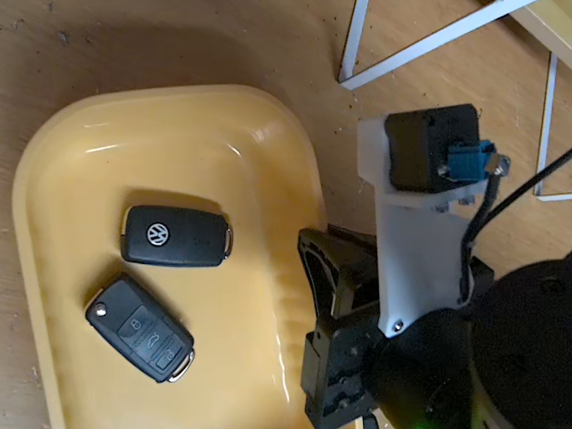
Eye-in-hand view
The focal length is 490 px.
<question>Estimate how far from the lens the black car key @ column 133, row 321 is.</question>
<answer>28.4 cm</answer>
<question>The length of the black car key @ column 133, row 321 is what?</question>
<answer>6.8 cm</answer>
